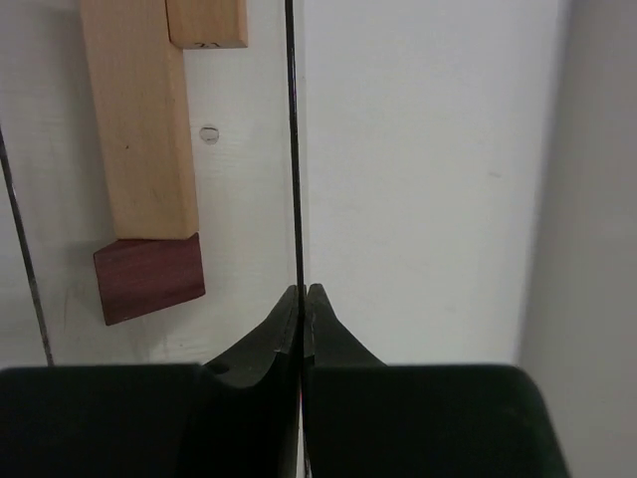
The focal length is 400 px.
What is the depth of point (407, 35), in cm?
30.5
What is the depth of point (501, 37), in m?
0.417
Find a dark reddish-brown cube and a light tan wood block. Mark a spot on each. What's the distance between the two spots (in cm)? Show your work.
Dark reddish-brown cube: pixel (144, 276), depth ≈ 16.2 cm
Light tan wood block: pixel (202, 24), depth ≈ 14.9 cm
Offset across the image ≈ 10.1 cm
Depth offset = 16.2 - 14.9 = 1.3 cm
Total distance = √(offset across the image² + depth offset²) = √(10.1² + 1.3²) = 10.2 cm
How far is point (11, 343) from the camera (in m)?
0.155
